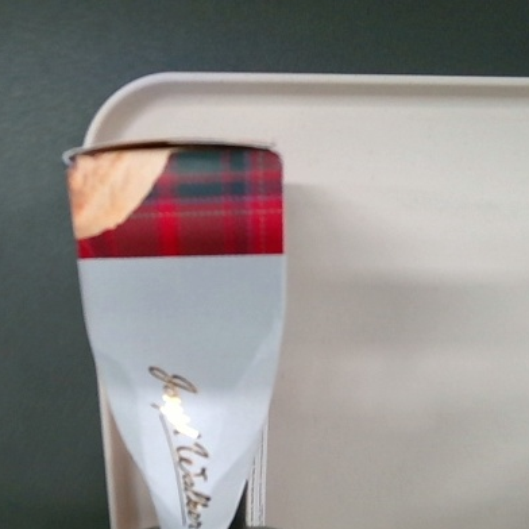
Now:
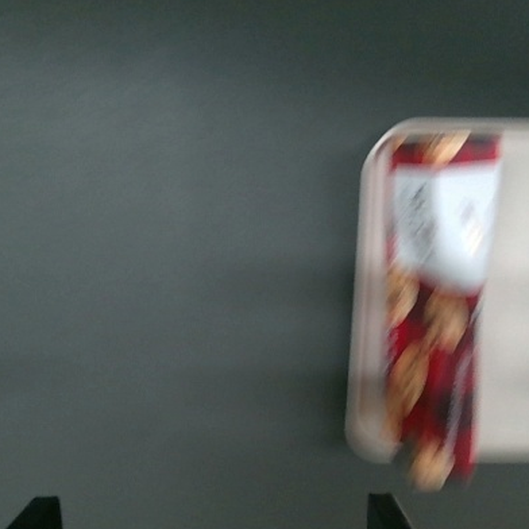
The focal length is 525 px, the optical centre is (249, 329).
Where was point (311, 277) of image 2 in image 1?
[9, 386]
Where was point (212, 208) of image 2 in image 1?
out of view
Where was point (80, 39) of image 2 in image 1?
out of view
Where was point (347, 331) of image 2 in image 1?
[97, 482]
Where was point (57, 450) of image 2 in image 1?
out of view
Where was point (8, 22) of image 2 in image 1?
out of view
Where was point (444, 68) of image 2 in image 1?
out of view
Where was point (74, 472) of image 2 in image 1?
out of view
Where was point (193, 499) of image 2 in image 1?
out of view
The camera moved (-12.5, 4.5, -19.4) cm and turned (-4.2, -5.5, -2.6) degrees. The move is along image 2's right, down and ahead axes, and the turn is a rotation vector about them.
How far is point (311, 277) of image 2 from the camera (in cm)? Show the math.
In image 1: (9, 386)
Lens distortion: small
Without the rotation = (9, 386) rotated by (4.2, 5.5, 2.6) degrees = (67, 337)
Disparity in x = 67 − 311 = -244 px
Pixels from centre = 67 − 249 = -182 px
Depth = (focal length × move right − pixels from centre × move ahead) ÷ disparity = (525 × (-12.5) − (-182) × (-19.4)) ÷ (-244) = (-6562.5 − 3530.8) ÷ (-244) = -10093.3 ÷ (-244) = 41.4 cm
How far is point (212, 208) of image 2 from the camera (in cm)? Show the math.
In image 1: out of view, so can't triangulate
Estimated depth ≈ 39.9 cm
